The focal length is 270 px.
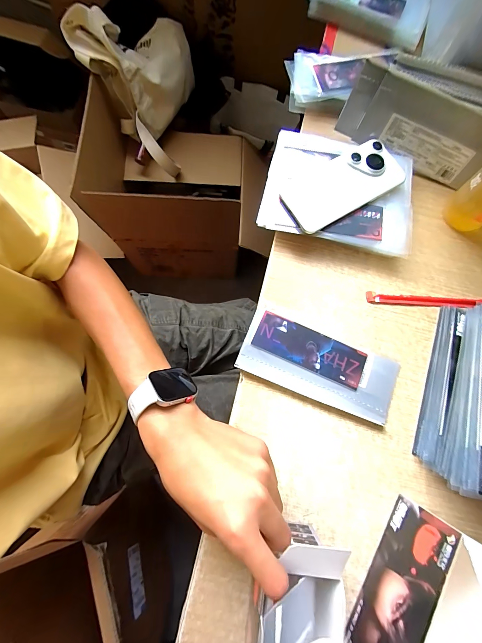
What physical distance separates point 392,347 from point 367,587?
0.25 meters

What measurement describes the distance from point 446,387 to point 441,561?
0.17 m

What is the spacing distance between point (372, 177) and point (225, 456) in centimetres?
36.3

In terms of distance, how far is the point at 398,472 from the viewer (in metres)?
0.31

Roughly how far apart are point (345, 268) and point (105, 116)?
0.96 m

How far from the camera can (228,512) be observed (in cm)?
18.7

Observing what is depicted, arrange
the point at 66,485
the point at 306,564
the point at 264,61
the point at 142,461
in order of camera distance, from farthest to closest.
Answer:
the point at 264,61 > the point at 142,461 > the point at 66,485 > the point at 306,564

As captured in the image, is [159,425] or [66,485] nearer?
[159,425]

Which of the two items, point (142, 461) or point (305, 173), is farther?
point (142, 461)

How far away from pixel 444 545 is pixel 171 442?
0.25 meters

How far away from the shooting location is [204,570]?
0.28 m

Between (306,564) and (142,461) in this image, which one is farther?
(142,461)

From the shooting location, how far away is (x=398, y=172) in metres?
0.34

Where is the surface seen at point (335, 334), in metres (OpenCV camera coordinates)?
(0.117, 0.016, 0.333)

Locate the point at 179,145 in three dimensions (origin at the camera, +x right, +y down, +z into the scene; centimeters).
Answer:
(-21.3, -60.8, 93.0)

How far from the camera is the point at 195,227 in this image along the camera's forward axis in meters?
0.79

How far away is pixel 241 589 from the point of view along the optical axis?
27.9 cm

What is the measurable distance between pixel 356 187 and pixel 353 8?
11.65 inches

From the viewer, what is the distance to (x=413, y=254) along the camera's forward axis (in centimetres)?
36.2

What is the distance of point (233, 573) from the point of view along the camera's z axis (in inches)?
11.07

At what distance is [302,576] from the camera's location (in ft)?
0.69

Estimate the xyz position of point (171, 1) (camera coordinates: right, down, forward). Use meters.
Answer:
(-0.226, -1.040, 0.875)

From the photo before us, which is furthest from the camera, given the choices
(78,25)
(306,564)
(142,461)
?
(78,25)
